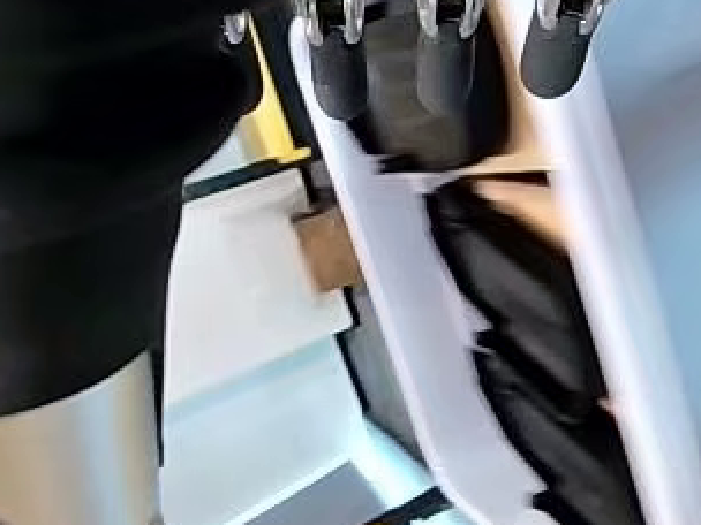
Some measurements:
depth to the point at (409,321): 0.552 m
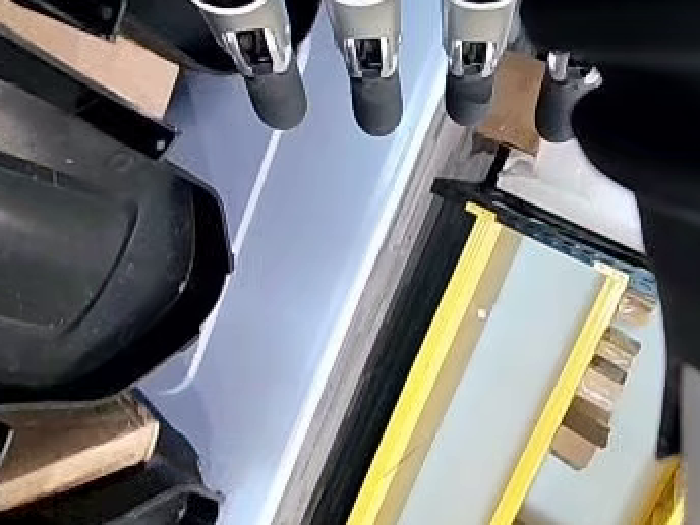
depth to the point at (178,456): 0.328 m
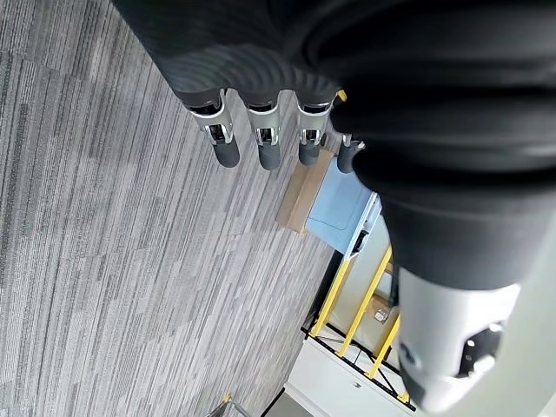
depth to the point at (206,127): 0.144 m
